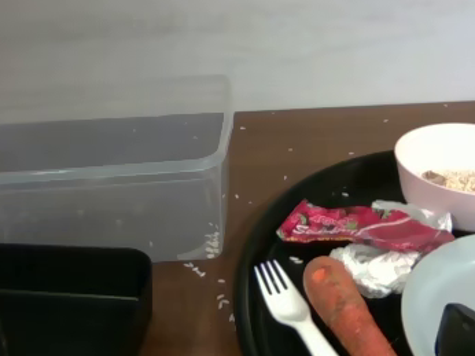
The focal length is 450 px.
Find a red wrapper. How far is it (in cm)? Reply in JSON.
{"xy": [386, 228], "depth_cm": 34.1}
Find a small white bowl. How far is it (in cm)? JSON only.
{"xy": [445, 146], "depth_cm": 41.6}
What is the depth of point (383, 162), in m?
0.45
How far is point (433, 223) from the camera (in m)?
0.34
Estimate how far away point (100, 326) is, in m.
0.32
